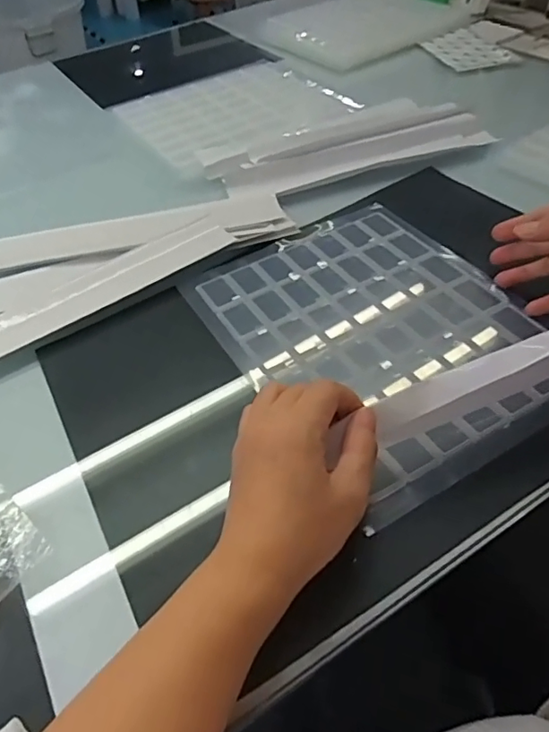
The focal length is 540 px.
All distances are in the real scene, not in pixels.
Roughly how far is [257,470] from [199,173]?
0.452 m

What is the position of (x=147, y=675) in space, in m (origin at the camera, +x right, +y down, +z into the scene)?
(-0.058, 0.138, 0.250)

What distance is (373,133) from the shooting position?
668 millimetres

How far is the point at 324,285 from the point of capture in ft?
1.667

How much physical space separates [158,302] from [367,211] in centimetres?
24.8

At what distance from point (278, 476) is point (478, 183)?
1.605 ft

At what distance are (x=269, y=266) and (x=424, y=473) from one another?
247 mm

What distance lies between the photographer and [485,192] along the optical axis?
62.2 cm

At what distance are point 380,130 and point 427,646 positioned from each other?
1.854 feet

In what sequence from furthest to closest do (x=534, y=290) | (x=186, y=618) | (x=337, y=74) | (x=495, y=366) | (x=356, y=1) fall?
(x=356, y=1) → (x=337, y=74) → (x=534, y=290) → (x=495, y=366) → (x=186, y=618)

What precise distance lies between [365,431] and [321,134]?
1.510ft

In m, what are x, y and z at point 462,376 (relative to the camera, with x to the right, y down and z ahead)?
(0.121, 0.005, 0.369)

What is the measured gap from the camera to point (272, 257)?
0.528m

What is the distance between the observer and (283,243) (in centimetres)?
54.1

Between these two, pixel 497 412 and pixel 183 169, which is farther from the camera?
pixel 183 169

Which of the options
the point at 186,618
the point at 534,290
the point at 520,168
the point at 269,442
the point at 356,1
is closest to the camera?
the point at 186,618

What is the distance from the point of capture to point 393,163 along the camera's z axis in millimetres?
647

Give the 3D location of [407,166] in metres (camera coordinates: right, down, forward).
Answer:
(0.156, -0.240, 0.650)

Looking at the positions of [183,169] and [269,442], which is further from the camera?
[183,169]

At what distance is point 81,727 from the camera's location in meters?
0.234

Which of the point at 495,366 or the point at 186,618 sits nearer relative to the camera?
the point at 186,618

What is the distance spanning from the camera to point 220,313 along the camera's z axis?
482 millimetres

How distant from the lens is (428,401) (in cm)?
36.0
